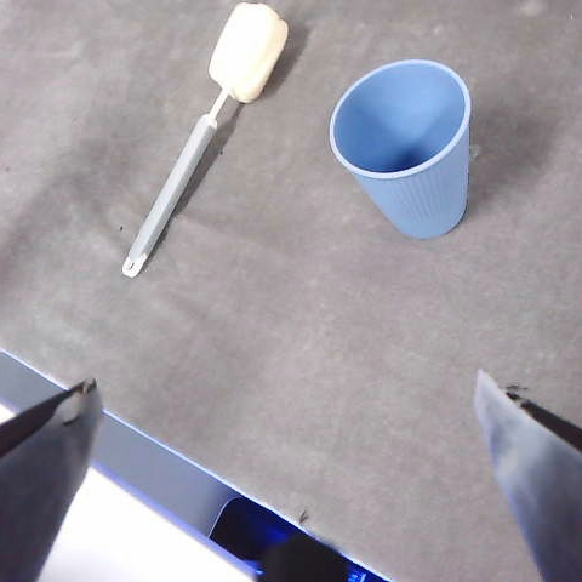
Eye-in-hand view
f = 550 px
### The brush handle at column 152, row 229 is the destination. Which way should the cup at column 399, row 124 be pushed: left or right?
left

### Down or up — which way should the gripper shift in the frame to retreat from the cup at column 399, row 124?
down

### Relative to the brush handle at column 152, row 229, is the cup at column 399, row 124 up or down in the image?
up

